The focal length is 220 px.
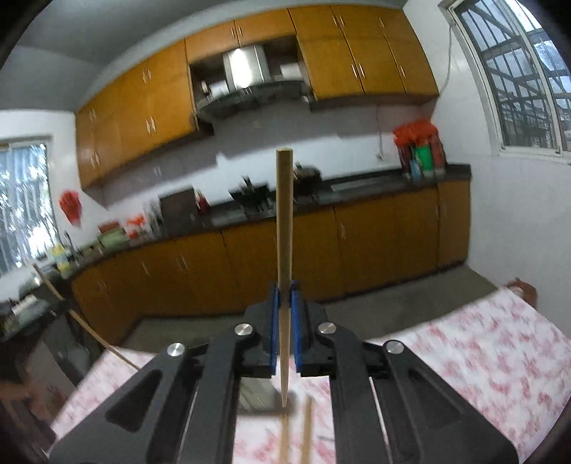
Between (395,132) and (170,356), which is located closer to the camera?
(170,356)

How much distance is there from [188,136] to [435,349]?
6.368ft

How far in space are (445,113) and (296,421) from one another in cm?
214.4

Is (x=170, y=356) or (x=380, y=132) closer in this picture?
(x=170, y=356)

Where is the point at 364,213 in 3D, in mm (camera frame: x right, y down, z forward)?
(523, -127, 1355)

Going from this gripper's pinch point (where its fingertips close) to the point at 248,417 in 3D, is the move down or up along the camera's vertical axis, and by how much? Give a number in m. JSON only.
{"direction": "down", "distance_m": 0.292}

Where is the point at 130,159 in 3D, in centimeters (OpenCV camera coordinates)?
(-137.0, -65.6, 153.0)

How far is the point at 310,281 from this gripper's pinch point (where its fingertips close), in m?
1.43

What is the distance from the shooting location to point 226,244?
1.46 metres

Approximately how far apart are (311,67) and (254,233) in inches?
50.95

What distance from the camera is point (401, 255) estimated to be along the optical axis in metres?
1.42

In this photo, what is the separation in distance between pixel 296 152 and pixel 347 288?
3.902ft

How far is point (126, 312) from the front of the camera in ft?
5.06

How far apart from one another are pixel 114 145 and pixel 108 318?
5.115 feet

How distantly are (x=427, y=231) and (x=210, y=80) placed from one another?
2.27 m

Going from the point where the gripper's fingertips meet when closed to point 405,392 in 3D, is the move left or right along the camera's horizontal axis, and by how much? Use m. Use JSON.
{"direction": "right", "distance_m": 0.035}

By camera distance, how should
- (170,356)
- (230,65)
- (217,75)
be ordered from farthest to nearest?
(217,75), (230,65), (170,356)

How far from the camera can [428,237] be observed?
1370mm

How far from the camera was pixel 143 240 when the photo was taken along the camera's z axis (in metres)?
1.57

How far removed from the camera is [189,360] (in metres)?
0.07

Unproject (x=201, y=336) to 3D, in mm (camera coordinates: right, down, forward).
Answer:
(-627, 790, 1453)

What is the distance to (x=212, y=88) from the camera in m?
1.66

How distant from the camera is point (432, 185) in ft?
4.16

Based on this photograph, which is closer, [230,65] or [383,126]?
[230,65]

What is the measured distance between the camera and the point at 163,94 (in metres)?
1.35

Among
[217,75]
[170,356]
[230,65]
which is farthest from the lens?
[217,75]

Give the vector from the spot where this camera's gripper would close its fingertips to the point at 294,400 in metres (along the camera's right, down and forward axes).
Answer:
(0.018, 0.267, 0.184)
